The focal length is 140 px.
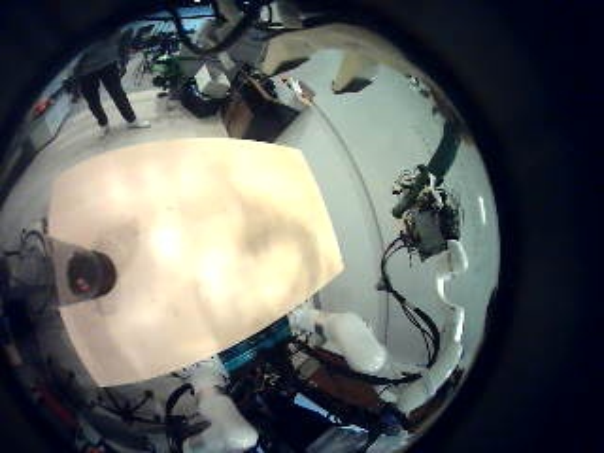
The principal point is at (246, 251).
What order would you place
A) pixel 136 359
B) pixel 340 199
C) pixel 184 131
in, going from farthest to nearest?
pixel 184 131 > pixel 340 199 > pixel 136 359

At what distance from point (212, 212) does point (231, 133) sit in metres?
1.539

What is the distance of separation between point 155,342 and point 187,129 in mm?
1910

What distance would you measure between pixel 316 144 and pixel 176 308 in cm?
151.9

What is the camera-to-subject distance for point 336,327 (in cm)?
35.8

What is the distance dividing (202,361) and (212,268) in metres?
0.320

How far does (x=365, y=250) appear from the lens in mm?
917

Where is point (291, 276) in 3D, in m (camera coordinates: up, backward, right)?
(-0.101, -0.540, 0.180)

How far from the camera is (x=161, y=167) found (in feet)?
1.233

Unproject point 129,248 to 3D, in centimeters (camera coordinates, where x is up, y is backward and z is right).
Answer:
(0.8, -31.7, -32.0)

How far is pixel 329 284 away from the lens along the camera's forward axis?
1297mm

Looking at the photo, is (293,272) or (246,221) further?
(293,272)

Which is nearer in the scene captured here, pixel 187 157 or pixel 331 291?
pixel 187 157

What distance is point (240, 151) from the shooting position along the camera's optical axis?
20.42 inches

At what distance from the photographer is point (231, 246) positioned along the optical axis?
448mm

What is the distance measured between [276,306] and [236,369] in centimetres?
30.0

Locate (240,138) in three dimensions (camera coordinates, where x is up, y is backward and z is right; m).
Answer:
(1.177, -1.229, -0.057)

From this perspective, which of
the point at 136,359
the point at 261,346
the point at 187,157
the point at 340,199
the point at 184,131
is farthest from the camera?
the point at 184,131

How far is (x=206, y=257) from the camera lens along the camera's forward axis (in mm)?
410

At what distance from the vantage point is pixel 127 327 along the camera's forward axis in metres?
0.282

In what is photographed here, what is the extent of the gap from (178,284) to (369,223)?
4.110 ft

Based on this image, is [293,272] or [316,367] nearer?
[293,272]

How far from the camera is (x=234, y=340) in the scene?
41.0cm
